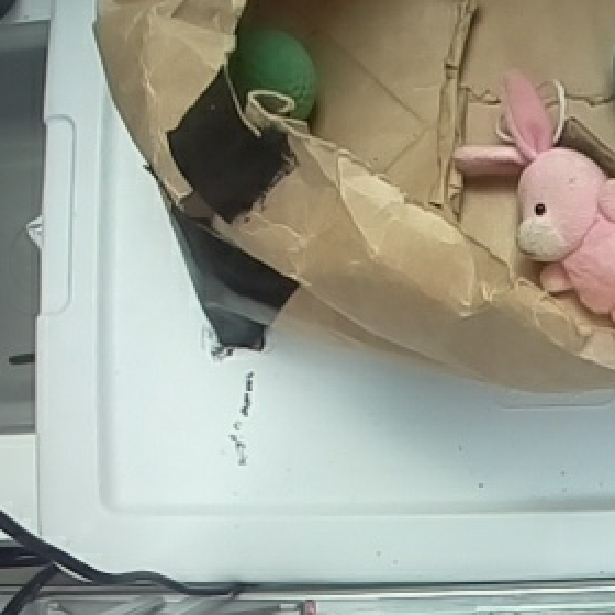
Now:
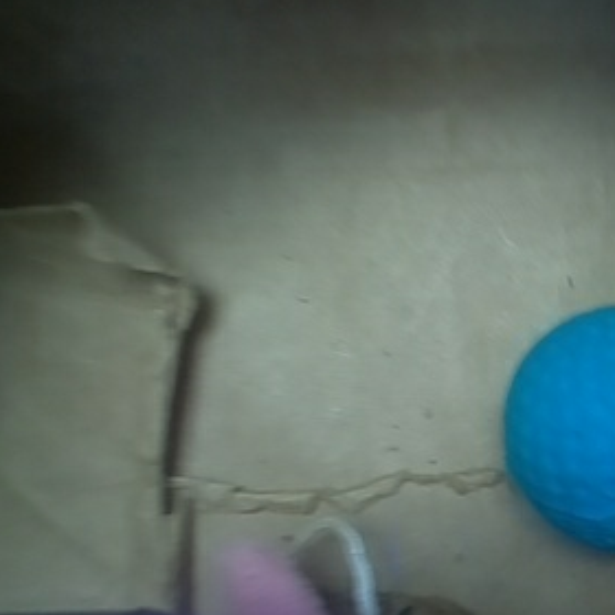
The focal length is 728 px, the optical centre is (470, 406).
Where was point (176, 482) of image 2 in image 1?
[461, 84]
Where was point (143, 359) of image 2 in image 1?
[450, 27]
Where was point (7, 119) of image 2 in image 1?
out of view
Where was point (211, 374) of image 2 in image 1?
[477, 42]
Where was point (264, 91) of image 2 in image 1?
out of view
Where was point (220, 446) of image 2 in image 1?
[479, 74]
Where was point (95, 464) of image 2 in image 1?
[422, 74]
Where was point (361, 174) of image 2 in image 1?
out of view
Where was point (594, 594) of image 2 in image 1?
out of view
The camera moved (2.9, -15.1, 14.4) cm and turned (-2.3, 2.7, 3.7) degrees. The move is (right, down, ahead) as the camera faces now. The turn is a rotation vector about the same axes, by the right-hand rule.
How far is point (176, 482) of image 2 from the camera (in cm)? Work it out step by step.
Match in image 1: (461, 84)
Lens distortion: small
Without the rotation = (461, 84) rotated by (2.3, -2.7, -3.7) degrees = (404, 50)
Parallax in y = 50 - 482 = -432 px
Pixels from centre = 50 - 406 = -356 px
Depth = (focal length · move down - pixels from centre · move ahead) / parallax = (728 · (-15.1) - (-356) · 14.4) / (-432) = (-10992.8 - (-5126.4)) / (-432) = -5866.4 / (-432) = 13.6 cm
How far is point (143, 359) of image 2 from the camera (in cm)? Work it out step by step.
Match in image 1: (450, 27)
Lens distortion: too large to triangulate
Depth ≈ 13.1 cm
